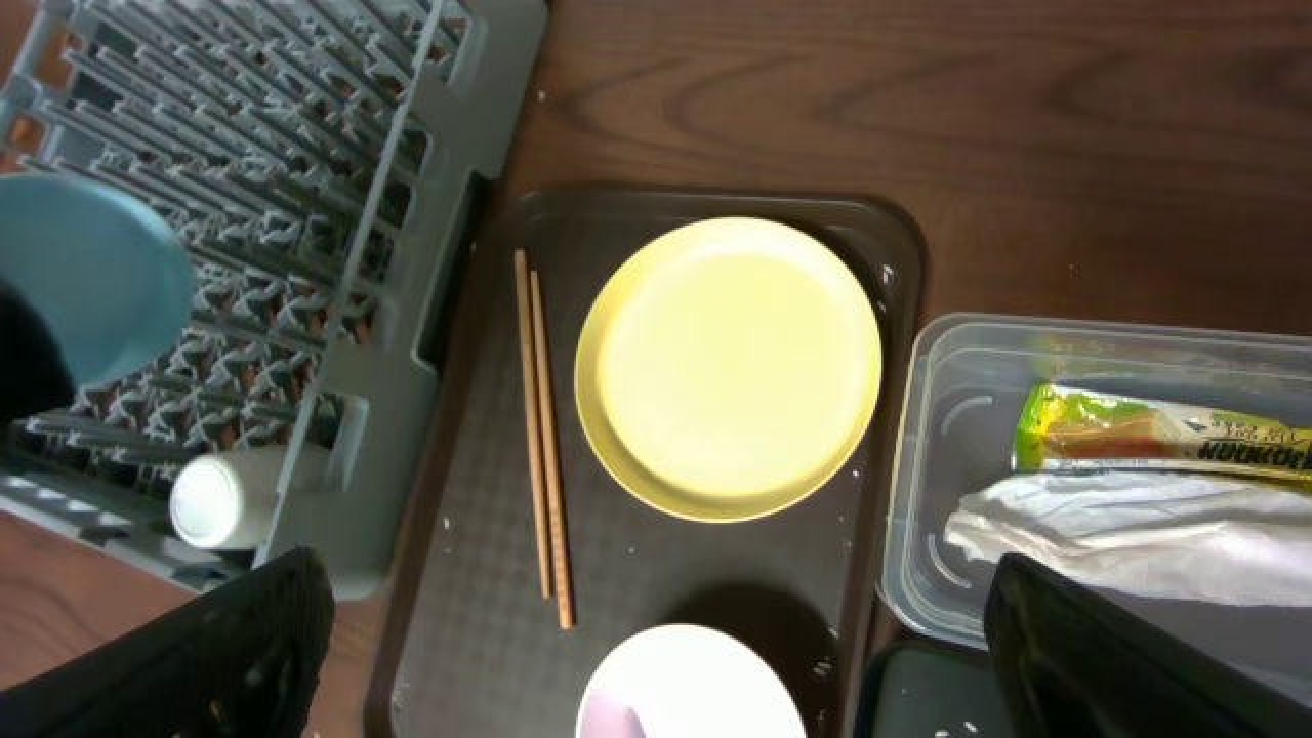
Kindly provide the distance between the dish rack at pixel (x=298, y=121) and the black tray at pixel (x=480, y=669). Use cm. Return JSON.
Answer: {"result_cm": 47.3}
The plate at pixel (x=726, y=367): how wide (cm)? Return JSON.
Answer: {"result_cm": 18.7}
